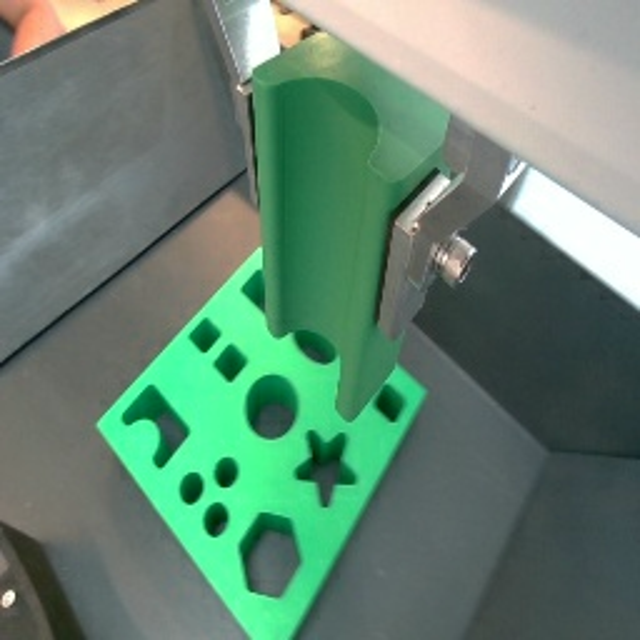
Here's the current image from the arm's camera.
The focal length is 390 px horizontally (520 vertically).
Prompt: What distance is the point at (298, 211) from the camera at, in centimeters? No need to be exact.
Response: Approx. 16cm

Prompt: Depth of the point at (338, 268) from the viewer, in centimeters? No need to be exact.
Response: Approx. 16cm

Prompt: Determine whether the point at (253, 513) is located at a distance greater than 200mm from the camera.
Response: Yes

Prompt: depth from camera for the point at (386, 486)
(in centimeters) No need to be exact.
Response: Approx. 40cm

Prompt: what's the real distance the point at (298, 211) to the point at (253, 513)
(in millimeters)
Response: Approx. 247mm

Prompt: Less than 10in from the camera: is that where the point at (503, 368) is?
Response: No

